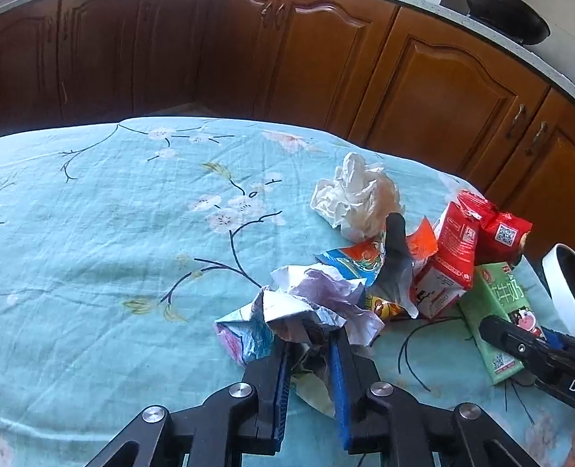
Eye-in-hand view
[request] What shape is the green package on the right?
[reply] Rectangular, like a small box
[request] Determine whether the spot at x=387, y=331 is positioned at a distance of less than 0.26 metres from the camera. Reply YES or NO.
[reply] YES
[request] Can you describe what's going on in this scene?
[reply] A black gripper is reaching over a table with a light blue floral covering, close to a crumpled, shiny piece of wrapping. More crumpled material and some red and green packages are gathered toward the right side. Brown wooden cabinets with raised panels stand in the background.
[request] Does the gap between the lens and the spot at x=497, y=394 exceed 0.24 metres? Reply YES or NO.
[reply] NO
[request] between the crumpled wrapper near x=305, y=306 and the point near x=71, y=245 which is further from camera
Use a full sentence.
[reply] Of the crumpled wrapper near x=305, y=306 and the point near x=71, y=245, the one sitting further away is the point near x=71, y=245.
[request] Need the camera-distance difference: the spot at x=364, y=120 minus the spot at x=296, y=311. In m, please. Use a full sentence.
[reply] The depth gap between the spot at x=296, y=311 and the farther spot at x=364, y=120 is 0.737 metres.
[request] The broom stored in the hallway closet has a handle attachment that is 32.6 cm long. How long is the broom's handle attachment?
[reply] The broom's handle attachment is 32.6 cm long.
